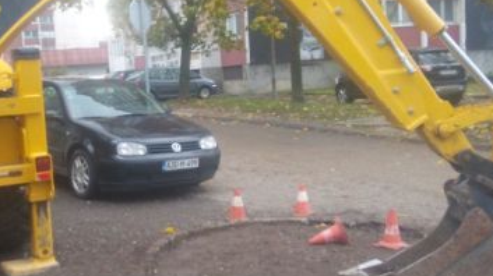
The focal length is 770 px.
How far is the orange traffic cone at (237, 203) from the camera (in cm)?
807.0
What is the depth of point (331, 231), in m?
6.87
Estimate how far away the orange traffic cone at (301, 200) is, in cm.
805.5
